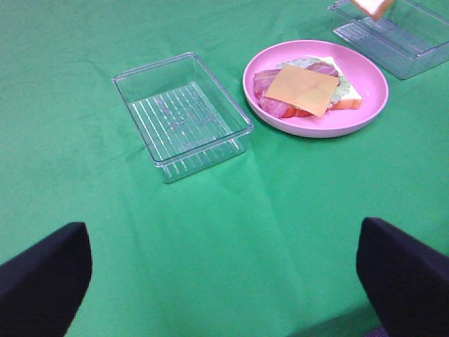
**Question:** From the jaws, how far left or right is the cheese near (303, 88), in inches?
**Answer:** 4.8 right

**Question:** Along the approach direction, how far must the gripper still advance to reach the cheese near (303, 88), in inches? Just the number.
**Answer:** 15.9

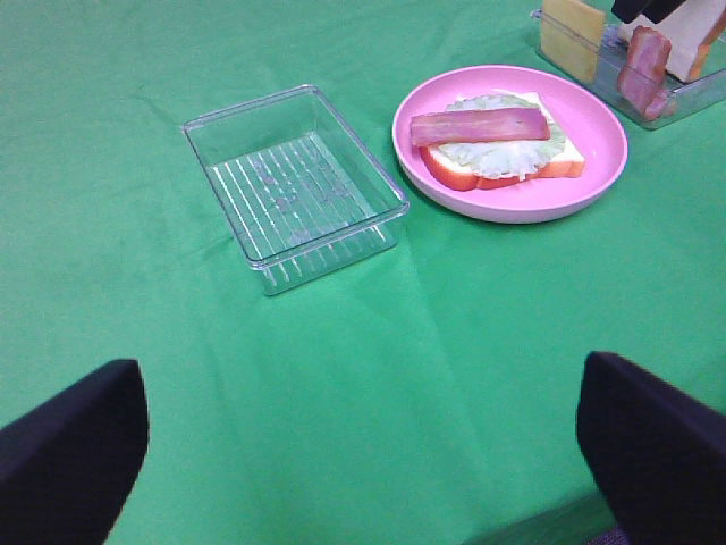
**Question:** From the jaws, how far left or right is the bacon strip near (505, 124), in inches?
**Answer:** 5.5 right

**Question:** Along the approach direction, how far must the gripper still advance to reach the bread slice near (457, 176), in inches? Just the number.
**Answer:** 15.2

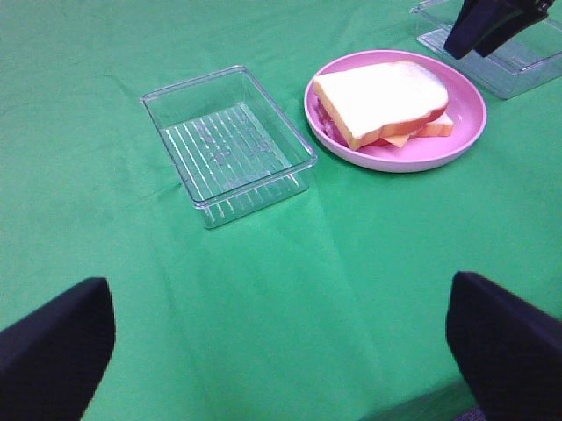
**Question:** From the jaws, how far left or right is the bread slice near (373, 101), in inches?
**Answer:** 4.5 right

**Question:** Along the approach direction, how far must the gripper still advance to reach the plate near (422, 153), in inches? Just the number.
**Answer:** 14.7

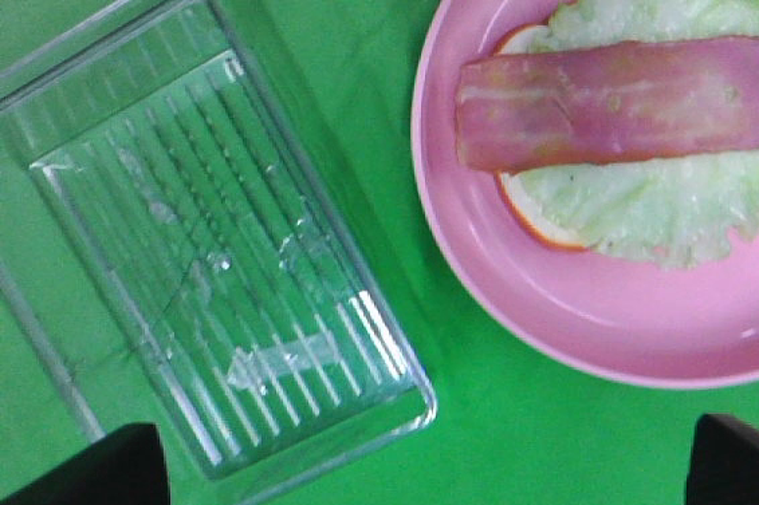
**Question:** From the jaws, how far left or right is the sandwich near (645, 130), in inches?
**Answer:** 3.3 right

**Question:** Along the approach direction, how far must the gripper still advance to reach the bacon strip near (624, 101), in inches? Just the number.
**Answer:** 6.1

